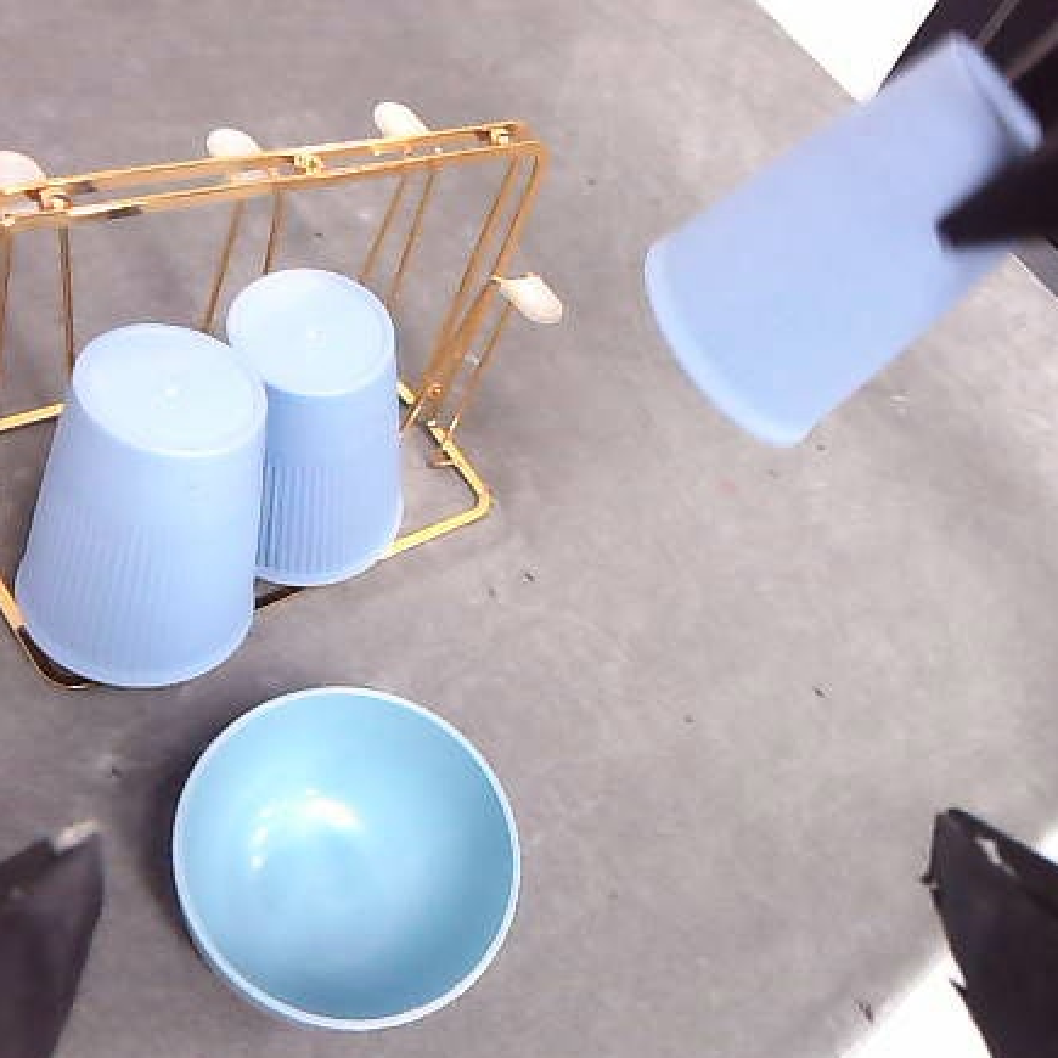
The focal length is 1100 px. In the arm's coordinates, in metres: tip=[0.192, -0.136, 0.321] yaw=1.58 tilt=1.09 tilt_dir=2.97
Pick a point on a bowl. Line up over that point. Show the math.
Bowl: pixel (349, 852)
Where the gripper would land: below the image
Error right in the image ≈ 0.023 m
Error up in the image ≈ 0.138 m
Image right, in the arm's axes = (cos(yaw), sin(yaw)) = (cos(1.58), sin(1.58)) = (-0.009, 1.000)
Image up, in the arm's axes = (-sin(yaw), cos(yaw)) = (-1.000, -0.009)
Move = error right × image right + error up × image up = 0.023 × (-0.009, 1.000) + 0.138 × (-1.000, -0.009) = (-0.138, 0.022) m
New position = tip + move = (0.192, -0.136) + (-0.138, 0.022) = (0.054, -0.114) m
Distance to move = √((-0.138)² + 0.022²) = 0.140 m
Lined up already (within 0.02 m)? 0.140 ≥ 0.02, so no
